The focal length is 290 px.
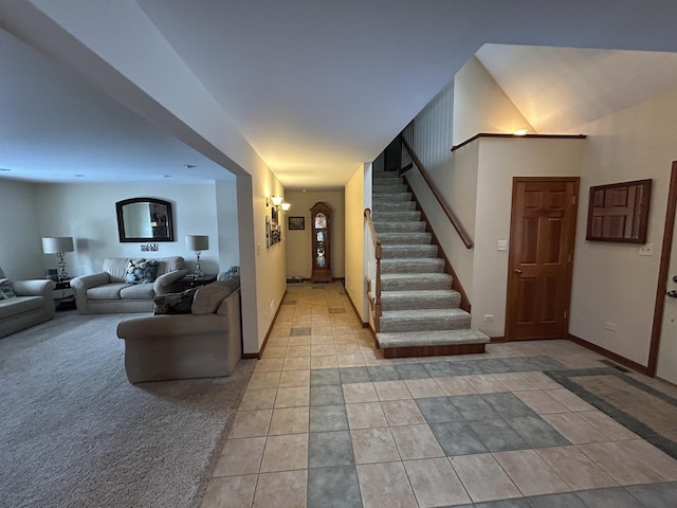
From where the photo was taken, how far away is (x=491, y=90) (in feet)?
13.7

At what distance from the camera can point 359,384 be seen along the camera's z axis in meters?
2.75

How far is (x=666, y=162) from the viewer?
2670mm

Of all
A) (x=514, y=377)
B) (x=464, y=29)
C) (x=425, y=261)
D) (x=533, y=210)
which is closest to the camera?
(x=464, y=29)

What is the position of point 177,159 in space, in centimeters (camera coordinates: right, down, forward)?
(-204, -120, 368)

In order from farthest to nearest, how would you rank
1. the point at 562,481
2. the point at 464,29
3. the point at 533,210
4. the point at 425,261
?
the point at 425,261, the point at 533,210, the point at 562,481, the point at 464,29

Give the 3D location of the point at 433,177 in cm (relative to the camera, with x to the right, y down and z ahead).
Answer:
(157, -127, 480)

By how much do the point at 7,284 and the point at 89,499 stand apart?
4590 millimetres

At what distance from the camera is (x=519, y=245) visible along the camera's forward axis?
3.61 m

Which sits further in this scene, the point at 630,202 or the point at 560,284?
the point at 560,284

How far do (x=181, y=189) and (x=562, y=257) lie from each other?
21.1 feet

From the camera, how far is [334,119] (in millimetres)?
2359

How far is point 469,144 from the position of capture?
3688 millimetres

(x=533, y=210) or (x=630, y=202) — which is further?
(x=533, y=210)

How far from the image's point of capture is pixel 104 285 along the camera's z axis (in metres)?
5.15

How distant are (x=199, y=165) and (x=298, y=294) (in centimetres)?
310

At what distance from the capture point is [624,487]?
1664 millimetres

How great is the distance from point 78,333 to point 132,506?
11.6 ft

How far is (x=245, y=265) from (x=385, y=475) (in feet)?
7.48

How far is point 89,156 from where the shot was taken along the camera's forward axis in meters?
3.47

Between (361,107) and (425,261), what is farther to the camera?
(425,261)

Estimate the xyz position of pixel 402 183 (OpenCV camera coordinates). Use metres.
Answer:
(1.35, -1.48, 6.12)

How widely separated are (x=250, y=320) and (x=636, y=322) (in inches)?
159
